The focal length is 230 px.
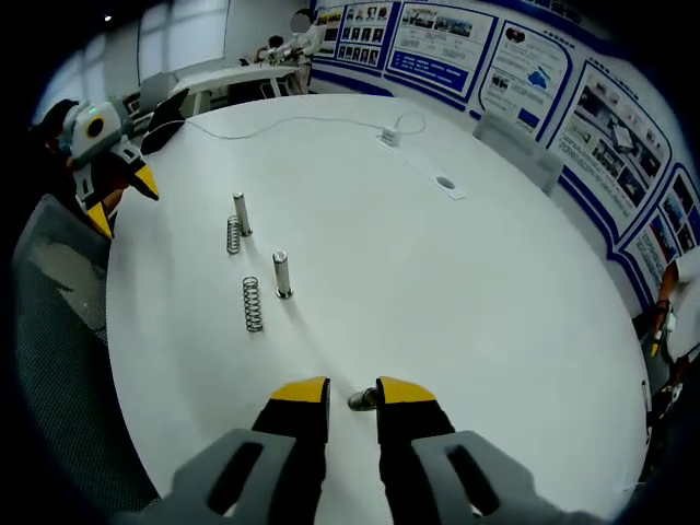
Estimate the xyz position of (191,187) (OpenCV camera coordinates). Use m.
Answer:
(-0.262, -0.135, 0.288)

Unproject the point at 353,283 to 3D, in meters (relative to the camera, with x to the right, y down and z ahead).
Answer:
(-0.001, 0.013, 0.241)

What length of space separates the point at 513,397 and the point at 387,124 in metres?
0.699

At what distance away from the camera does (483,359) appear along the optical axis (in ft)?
0.700

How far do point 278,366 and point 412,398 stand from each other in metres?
0.137

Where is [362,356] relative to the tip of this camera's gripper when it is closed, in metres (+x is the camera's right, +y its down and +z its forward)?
(0.003, 0.015, 0.073)

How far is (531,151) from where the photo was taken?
25.87 inches

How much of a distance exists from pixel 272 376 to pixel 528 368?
0.970 feet

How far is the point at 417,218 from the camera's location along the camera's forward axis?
1.073ft

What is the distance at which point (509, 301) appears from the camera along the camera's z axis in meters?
0.270

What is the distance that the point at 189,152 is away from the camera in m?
0.353

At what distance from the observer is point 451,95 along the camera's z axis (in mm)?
1614

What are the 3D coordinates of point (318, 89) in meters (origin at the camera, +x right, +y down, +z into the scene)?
(-0.632, -3.238, 3.145)

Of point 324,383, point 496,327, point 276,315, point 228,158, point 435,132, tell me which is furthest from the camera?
point 435,132

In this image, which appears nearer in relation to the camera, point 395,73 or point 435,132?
point 435,132

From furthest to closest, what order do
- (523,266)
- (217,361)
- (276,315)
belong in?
(523,266), (276,315), (217,361)

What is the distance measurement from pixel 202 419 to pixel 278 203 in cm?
26.9

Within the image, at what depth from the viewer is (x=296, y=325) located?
0.204 m

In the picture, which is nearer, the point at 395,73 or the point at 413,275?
the point at 413,275

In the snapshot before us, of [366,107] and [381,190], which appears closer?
[381,190]

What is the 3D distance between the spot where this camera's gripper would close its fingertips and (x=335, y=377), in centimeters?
6.7

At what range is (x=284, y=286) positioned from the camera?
0.662 feet

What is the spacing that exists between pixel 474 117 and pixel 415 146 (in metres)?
1.807

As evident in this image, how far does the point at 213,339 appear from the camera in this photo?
177mm

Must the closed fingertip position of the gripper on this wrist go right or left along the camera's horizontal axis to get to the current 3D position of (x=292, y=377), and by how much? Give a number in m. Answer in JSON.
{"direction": "left", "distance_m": 0.056}

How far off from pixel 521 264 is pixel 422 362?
0.891ft

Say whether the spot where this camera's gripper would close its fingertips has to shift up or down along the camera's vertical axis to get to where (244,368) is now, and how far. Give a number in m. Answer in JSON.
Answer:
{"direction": "down", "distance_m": 0.022}
